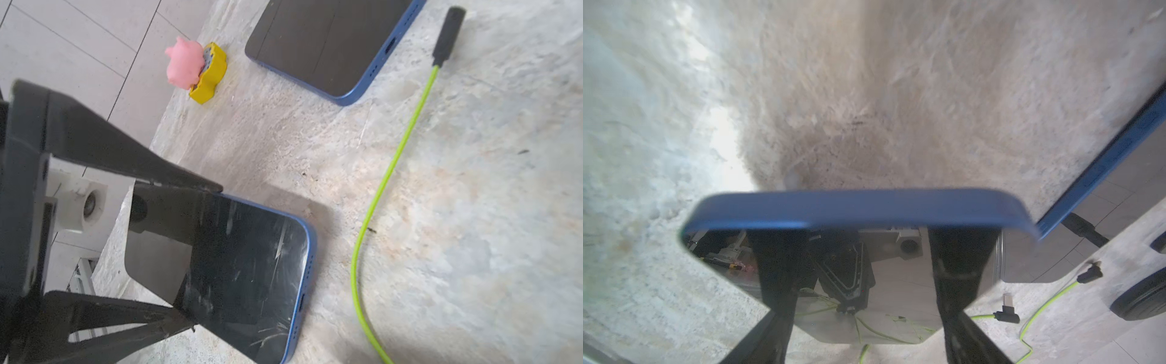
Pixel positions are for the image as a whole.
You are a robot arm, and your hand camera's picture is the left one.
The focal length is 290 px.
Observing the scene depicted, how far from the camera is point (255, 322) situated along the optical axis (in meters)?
0.136

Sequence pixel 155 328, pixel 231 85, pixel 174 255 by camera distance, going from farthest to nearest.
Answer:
pixel 231 85, pixel 174 255, pixel 155 328

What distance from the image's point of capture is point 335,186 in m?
0.157

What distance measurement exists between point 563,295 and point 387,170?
0.234 ft

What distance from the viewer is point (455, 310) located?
97 millimetres

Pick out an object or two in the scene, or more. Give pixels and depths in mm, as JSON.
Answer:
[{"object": "pink toy", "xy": [190, 65], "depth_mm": 308}]

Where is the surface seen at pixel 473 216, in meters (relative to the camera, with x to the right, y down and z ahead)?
(0.067, 0.013, 0.106)

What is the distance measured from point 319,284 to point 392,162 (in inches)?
2.51

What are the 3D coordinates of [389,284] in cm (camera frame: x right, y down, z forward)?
(4.1, 4.0, 11.7)

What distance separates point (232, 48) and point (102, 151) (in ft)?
0.738

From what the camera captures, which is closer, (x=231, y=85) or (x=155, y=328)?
(x=155, y=328)

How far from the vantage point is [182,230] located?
0.180 m

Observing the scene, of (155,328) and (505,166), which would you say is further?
(155,328)

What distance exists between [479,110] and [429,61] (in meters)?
0.038

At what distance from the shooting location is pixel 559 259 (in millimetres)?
85

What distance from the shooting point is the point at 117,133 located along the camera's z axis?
5.32 inches

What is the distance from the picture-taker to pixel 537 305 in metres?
0.084

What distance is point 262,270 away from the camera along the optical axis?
5.46 inches
